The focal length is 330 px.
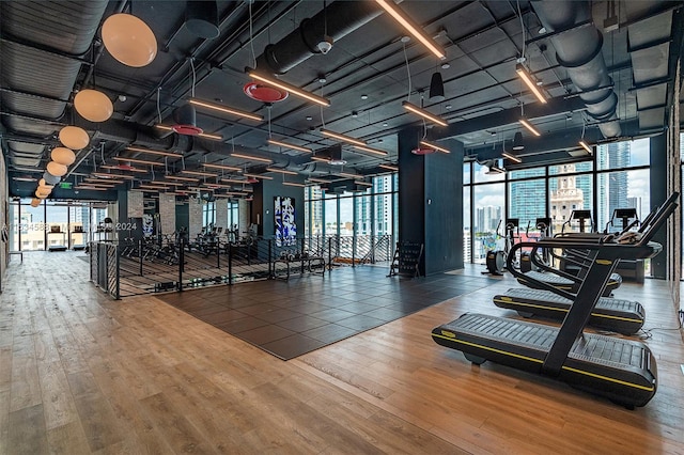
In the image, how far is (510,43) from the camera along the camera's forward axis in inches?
204

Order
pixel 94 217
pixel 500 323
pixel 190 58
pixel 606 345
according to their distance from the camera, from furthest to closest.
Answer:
pixel 94 217 > pixel 190 58 > pixel 500 323 > pixel 606 345

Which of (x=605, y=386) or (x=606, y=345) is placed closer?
(x=605, y=386)

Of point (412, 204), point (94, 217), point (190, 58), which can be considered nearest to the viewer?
point (190, 58)

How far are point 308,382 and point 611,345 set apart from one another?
9.03 ft

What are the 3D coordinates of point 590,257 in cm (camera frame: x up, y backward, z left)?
(-37, -392, -299)

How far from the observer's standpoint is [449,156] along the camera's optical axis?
10344 millimetres

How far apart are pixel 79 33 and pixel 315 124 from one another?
6389 mm

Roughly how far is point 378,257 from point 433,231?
15.7 feet

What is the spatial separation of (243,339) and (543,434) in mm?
3198

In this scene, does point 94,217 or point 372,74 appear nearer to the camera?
point 372,74

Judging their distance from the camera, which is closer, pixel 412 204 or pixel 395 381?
pixel 395 381

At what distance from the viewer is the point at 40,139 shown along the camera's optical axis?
7379 millimetres

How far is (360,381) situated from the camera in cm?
293

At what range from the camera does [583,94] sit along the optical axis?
18.0ft

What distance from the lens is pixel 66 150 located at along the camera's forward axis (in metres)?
6.17

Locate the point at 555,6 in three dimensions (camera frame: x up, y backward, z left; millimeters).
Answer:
(2247, -3316, -2171)

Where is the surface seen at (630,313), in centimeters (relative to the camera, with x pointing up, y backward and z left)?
(-104, -394, -348)

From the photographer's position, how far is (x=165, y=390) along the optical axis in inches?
110

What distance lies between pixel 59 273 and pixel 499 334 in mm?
12254

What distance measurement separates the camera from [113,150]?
11180 millimetres

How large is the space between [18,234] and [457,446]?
26.1 m

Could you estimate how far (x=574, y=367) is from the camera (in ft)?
8.63
